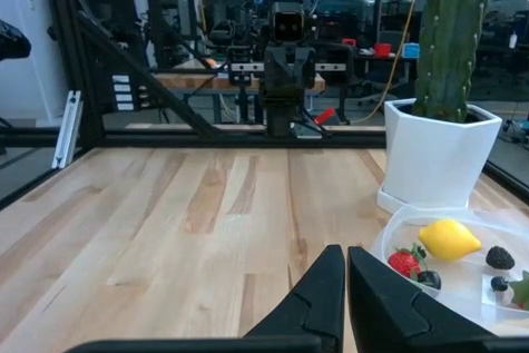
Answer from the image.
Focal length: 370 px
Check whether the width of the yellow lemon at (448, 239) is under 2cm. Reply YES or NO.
NO
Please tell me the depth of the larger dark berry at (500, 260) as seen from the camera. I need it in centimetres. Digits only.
37.3
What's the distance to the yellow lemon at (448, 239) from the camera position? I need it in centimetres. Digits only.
38.7
